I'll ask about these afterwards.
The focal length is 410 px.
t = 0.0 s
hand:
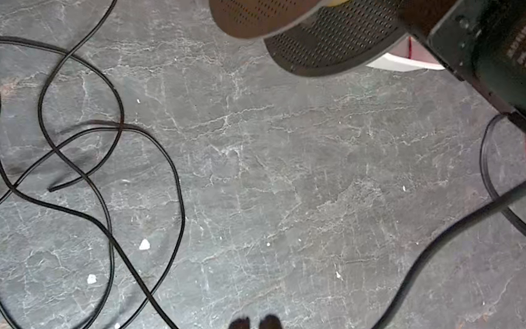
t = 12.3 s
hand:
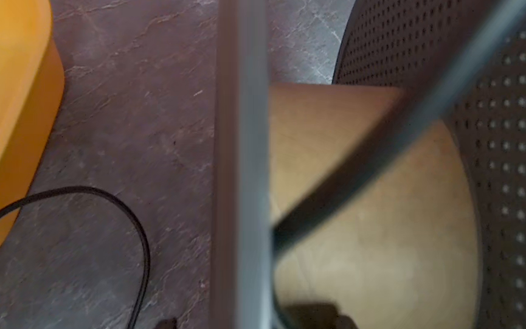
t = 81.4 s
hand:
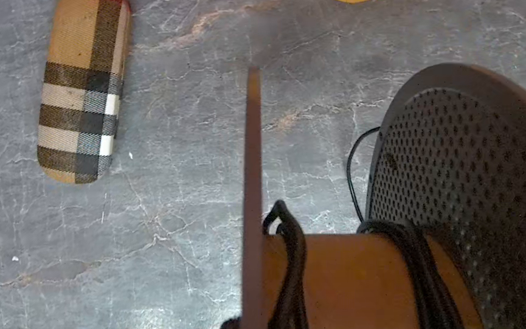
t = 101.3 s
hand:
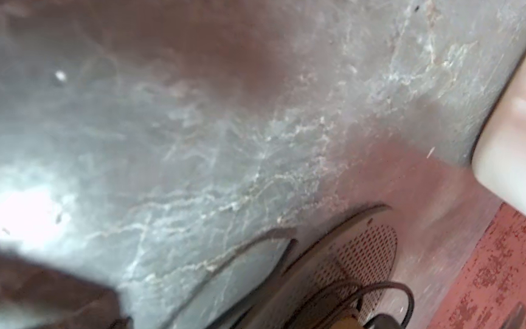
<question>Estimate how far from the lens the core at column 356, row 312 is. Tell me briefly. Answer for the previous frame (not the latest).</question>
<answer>0.118 m, roughly.</answer>
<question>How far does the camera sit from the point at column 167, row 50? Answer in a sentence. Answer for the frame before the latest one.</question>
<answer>I'd estimate 0.363 m.</answer>
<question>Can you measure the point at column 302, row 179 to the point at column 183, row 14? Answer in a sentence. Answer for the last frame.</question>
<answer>The distance is about 0.075 m.</answer>
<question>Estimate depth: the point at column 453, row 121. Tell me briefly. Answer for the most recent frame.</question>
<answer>Around 0.227 m.</answer>
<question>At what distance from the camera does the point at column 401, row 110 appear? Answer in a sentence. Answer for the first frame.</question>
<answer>It's about 0.538 m away.</answer>
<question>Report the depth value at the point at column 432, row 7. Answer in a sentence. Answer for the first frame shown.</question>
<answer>It's roughly 0.187 m from the lens.</answer>
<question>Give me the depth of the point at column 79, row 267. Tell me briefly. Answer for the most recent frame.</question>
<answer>Looks like 0.084 m.</answer>
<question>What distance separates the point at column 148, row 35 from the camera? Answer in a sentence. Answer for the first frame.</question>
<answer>The depth is 0.381 m.</answer>
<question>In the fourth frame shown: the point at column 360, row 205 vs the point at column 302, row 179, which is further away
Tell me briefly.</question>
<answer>The point at column 360, row 205.</answer>
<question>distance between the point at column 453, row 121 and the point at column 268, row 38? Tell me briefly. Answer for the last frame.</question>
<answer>0.173 m</answer>
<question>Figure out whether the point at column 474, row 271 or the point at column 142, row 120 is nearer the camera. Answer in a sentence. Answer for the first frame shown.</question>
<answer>Pretty sure it's the point at column 142, row 120.</answer>
